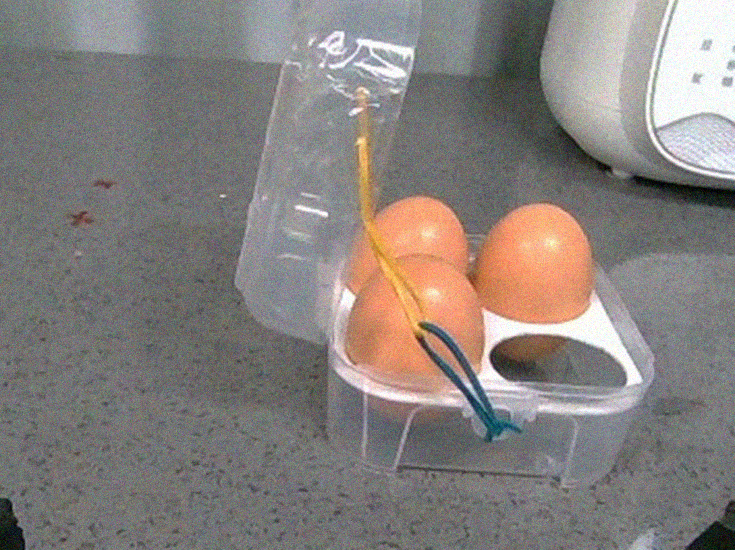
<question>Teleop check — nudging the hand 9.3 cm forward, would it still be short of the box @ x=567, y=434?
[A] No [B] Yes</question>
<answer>B</answer>
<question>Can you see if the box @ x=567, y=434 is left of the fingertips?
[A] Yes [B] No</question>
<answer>B</answer>
